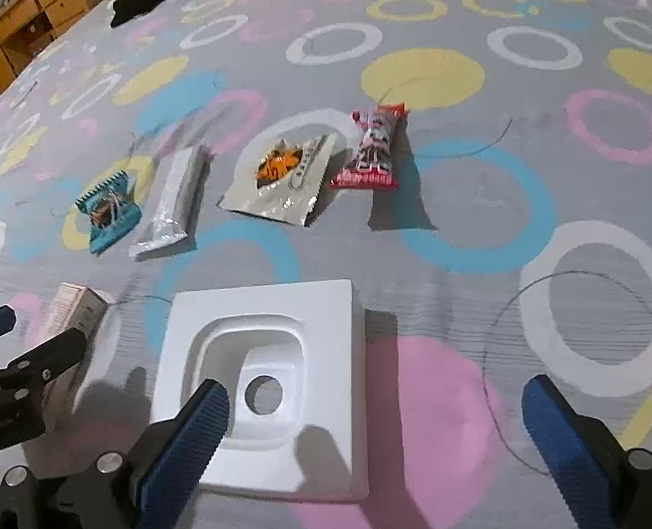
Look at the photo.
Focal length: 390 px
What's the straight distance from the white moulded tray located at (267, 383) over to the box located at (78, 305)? 5.6 in.
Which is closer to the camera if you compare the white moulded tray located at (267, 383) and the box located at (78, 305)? The white moulded tray.
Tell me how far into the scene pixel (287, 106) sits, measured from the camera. 12.5 in.
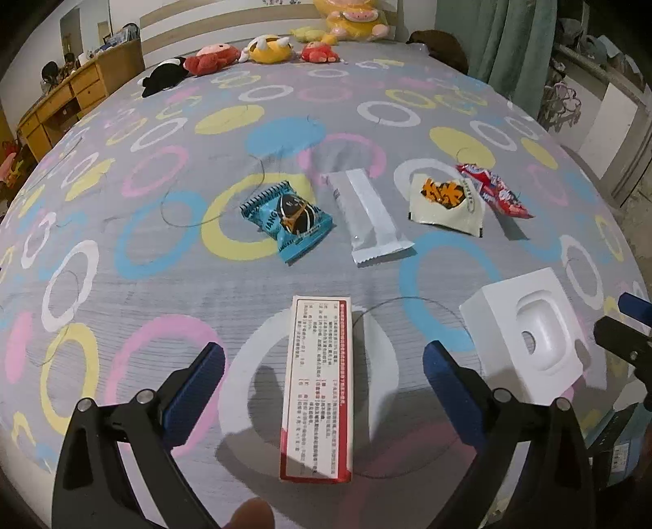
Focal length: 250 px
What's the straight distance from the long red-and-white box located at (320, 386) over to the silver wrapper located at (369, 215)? 5.2 in.
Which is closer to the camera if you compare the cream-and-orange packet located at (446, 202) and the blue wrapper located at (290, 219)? The blue wrapper.
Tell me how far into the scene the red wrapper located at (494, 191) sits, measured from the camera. 8.1 in.
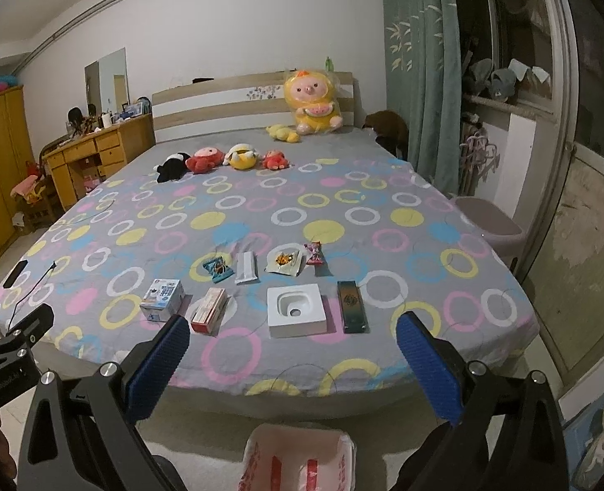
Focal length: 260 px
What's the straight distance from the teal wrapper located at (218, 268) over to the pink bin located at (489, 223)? 33.6 in.
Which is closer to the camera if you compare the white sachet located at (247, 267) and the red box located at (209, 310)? The red box.
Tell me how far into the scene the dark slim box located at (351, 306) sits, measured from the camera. 17.4 in.
